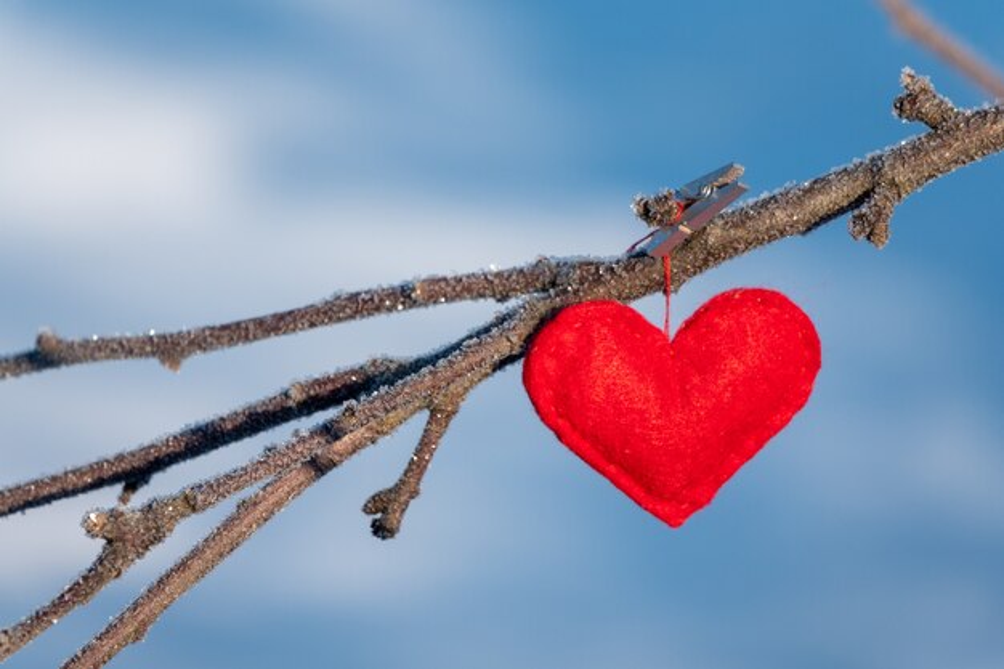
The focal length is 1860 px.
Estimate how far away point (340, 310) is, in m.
0.396
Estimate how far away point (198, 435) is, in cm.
41.5
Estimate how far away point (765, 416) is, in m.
0.411
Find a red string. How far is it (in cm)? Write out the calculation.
Position in the image: (666, 291)
Endpoints: (666, 254), (666, 337)
Apparent span = 337 − 254 = 83 px
Real span ≈ 1.8 cm
Distance = focal length × real span ÷ apparent span = 1860 × 1.8 ÷ 83 = 40.3 cm
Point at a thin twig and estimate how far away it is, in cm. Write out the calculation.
Position in the image: (412, 474)
Endpoints: (374, 535), (454, 398)
Apparent span = √((454 − 374)² + (535 − 398)²) = 159 px
Real span ≈ 3.7 cm
Distance = focal length × real span ÷ apparent span = 1860 × 3.7 ÷ 159 = 43.3 cm
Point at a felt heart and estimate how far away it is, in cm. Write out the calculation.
Position in the image: (674, 392)
Endpoints: (539, 411), (818, 369)
Apparent span = √((818 − 539)² + (411 − 369)²) = 282 px
Real span ≈ 6.2 cm
Distance = focal length × real span ÷ apparent span = 1860 × 6.2 ÷ 282 = 40.9 cm
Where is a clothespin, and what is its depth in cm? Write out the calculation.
Position in the image: (687, 209)
Endpoints: (627, 251), (743, 170)
Apparent span = √((743 − 627)² + (251 − 170)²) = 141 px
Real span ≈ 2.9 cm
Distance = focal length × real span ÷ apparent span = 1860 × 2.9 ÷ 141 = 38.3 cm
